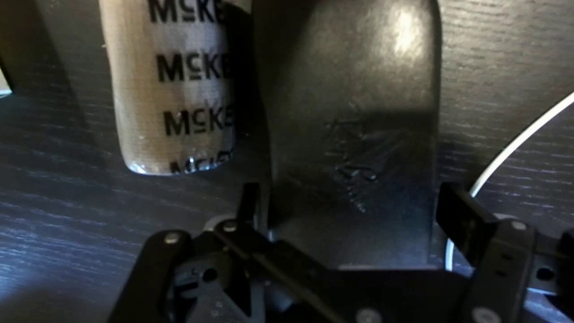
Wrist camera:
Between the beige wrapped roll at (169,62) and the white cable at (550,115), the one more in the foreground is the beige wrapped roll.
